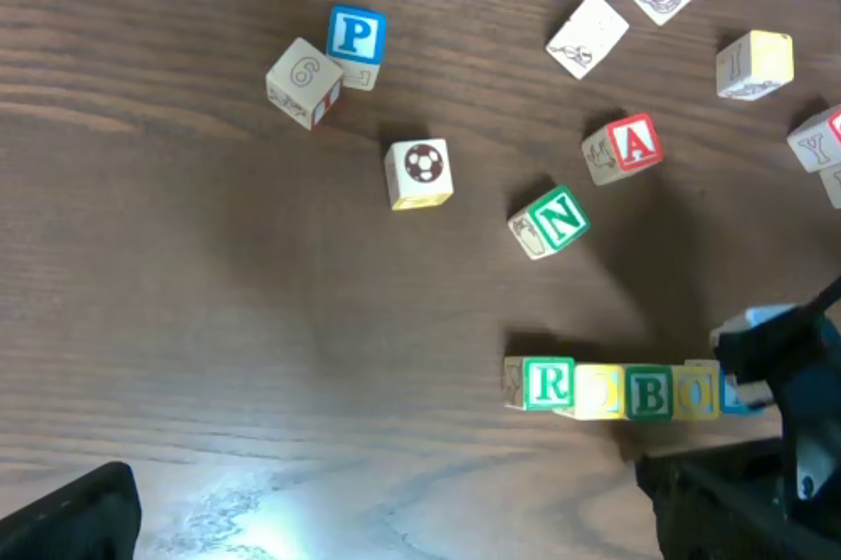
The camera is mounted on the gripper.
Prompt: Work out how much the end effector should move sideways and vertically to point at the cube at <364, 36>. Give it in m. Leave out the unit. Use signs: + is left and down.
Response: (+0.015, -0.073)

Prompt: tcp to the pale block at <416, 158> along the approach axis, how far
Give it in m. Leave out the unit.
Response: 0.228

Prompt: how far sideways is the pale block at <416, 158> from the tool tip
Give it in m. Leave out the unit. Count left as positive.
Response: -0.013

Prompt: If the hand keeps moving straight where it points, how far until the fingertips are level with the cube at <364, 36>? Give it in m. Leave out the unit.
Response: 0.258

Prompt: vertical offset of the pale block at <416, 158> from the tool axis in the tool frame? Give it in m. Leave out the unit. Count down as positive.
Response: -0.013

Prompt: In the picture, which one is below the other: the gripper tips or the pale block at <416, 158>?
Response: the gripper tips

